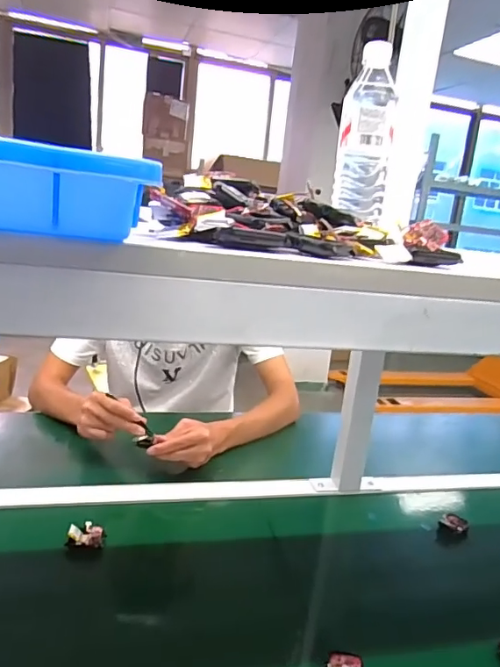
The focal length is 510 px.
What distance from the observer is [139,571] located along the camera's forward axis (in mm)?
960

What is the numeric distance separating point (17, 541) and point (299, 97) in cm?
251.1

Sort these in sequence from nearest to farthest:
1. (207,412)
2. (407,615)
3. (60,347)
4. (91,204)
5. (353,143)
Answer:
1. (91,204)
2. (353,143)
3. (407,615)
4. (60,347)
5. (207,412)

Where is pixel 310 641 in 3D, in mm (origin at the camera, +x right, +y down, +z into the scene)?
(104, 535, 882)

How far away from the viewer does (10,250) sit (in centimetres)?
27.2

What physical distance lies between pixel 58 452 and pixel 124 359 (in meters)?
0.269

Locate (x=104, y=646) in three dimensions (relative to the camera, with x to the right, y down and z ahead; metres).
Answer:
(-0.262, 0.564, 0.914)

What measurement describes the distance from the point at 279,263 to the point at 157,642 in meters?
0.892

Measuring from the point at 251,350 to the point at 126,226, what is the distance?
2.644 feet

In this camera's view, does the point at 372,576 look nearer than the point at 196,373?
Yes

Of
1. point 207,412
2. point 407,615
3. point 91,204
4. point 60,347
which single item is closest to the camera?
point 91,204

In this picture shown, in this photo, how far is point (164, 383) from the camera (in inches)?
44.42

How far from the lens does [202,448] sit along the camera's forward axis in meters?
0.812

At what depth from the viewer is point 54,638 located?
2.924ft

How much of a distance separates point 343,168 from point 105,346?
0.696 meters

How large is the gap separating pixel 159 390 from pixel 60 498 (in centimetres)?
36.8

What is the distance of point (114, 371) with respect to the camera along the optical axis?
1.127 meters

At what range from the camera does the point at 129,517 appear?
87.2 centimetres

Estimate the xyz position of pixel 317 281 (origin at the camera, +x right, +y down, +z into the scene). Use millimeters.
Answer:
(44, -34, 331)

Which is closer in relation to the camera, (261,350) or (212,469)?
(212,469)

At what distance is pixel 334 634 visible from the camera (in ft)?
2.666

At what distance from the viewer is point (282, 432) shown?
1.074 m

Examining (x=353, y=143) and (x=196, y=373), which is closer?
(x=353, y=143)
